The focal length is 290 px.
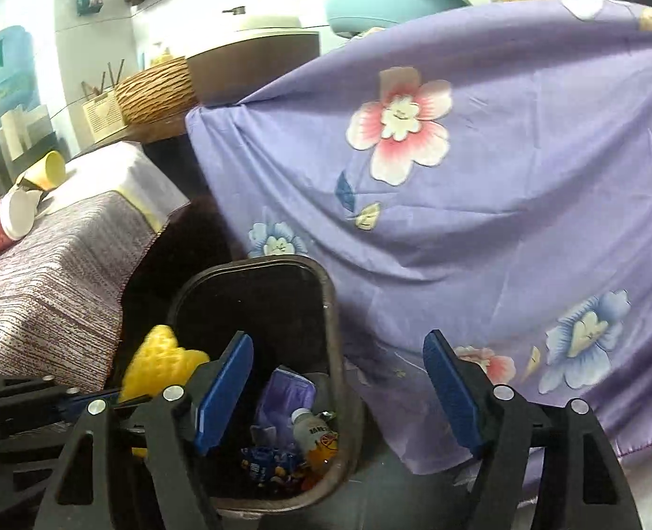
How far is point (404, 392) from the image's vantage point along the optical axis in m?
0.538

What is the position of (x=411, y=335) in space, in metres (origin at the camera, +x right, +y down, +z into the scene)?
(0.143, 0.119, 0.461)

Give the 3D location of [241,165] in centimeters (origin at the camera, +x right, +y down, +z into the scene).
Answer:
(-16.2, -18.8, 51.4)

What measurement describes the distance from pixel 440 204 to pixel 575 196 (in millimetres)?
156

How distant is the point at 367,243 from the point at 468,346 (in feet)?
0.716

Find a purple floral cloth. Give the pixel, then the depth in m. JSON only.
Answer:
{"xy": [502, 190], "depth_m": 0.245}

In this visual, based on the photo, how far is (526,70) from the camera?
7.15 inches

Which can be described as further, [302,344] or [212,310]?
[302,344]

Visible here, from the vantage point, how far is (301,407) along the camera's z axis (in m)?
0.494

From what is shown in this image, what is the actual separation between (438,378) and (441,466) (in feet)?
1.833

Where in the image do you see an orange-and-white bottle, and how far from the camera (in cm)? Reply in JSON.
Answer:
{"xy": [317, 440], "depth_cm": 39.1}

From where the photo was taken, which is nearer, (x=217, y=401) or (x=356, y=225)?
(x=217, y=401)

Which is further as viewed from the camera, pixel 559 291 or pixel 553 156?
pixel 559 291

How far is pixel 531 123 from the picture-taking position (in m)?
0.202

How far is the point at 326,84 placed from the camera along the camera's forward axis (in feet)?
1.167

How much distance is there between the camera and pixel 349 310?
21.62 inches

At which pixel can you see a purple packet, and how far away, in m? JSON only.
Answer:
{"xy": [286, 398], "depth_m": 0.498}

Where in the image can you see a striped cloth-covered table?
(50, 276)

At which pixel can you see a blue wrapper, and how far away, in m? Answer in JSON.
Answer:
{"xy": [267, 462], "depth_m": 0.367}

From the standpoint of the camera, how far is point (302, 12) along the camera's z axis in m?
0.657

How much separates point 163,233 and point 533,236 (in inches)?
17.03

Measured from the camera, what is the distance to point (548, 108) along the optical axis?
0.596 ft

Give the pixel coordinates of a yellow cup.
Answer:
(47, 169)
